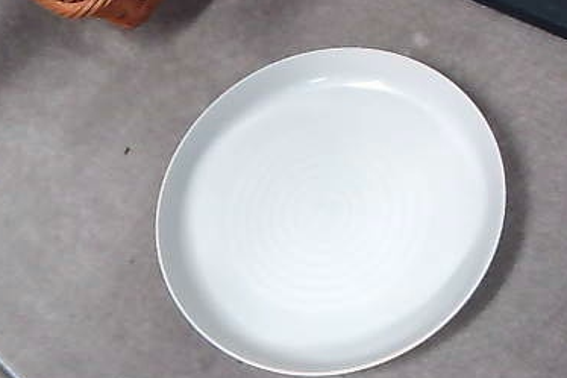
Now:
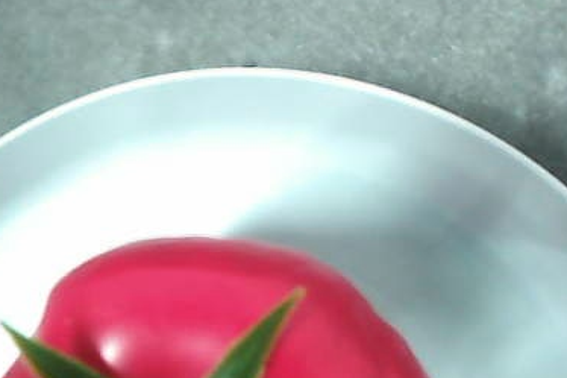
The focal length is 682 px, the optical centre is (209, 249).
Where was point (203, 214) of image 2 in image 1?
[293, 116]
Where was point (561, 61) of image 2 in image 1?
[419, 33]
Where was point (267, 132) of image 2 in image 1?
[311, 79]
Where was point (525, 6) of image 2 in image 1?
[402, 19]
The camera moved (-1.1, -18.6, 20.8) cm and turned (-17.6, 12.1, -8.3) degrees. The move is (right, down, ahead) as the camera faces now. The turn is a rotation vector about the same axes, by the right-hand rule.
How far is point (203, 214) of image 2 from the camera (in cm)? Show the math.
Match in image 1: (293, 116)
Lens distortion: small
Corrected for the turn = (293, 116) rotated by (17.6, -12.1, 8.3) degrees = (186, -117)
Shift in y = -117 - 214 = -331 px
Pixels from centre = -117 - 249 = -366 px
Depth = (focal length * move down - pixels from centre * move ahead) / shift = (682 * (-18.6) - (-366) * 20.8) / (-331) = (-12685.2 - (-7612.8)) / (-331) = -5072.4 / (-331) = 15.3 cm
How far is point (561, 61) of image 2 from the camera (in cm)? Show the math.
Match in image 1: (419, 33)
Lens distortion: small
Corrected for the turn = (419, 33) rotated by (17.6, -12.1, 8.3) degrees = (336, -184)
Shift in y = -184 - 61 = -245 px
Pixels from centre = -184 - 249 = -433 px
Depth = (focal length * move down - pixels from centre * move ahead) / shift = (682 * (-18.6) - (-433) * 20.8) / (-245) = (-12685.2 - (-9006.4)) / (-245) = -3678.8 / (-245) = 15.0 cm
